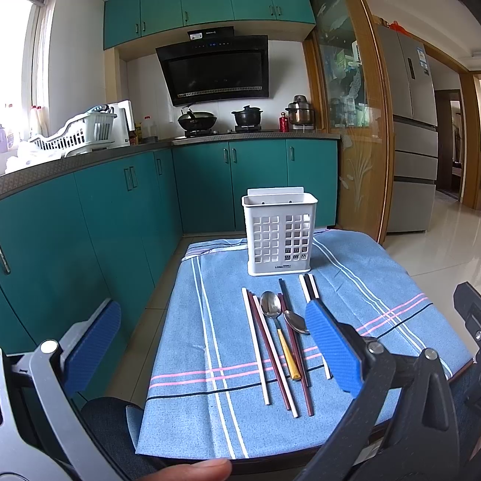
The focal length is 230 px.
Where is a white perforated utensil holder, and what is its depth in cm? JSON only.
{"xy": [279, 236], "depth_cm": 43.4}
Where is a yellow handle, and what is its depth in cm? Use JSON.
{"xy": [288, 355], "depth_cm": 27.6}
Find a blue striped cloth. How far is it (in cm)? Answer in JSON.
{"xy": [212, 355], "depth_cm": 30.1}
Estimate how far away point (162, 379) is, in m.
0.264
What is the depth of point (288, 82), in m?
1.738
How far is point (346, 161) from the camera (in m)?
1.424
